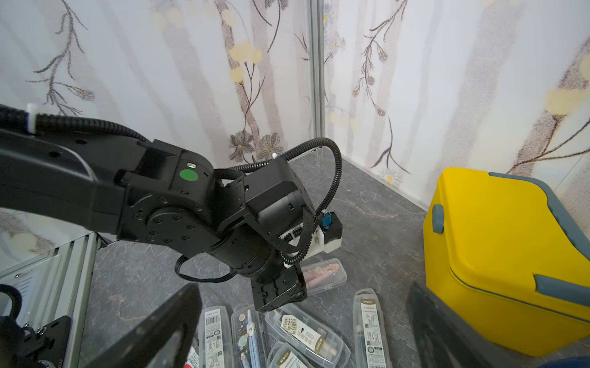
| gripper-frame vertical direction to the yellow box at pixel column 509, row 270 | down |
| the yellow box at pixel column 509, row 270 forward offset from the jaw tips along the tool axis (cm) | 11.7 |
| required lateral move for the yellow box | right |
